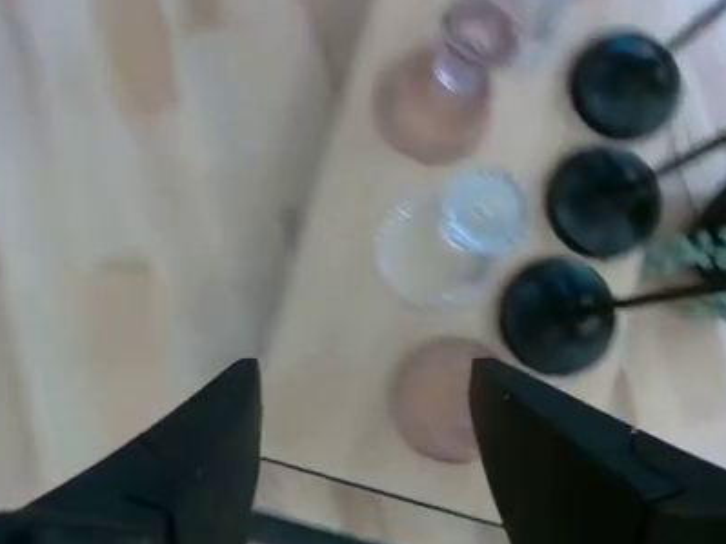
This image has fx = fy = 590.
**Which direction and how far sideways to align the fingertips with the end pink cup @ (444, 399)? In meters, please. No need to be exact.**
Right: 0.06 m.

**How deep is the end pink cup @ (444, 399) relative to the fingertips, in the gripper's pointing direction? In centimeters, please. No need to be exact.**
19 cm.

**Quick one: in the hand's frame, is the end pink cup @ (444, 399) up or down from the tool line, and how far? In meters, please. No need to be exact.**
Down: 0.12 m.

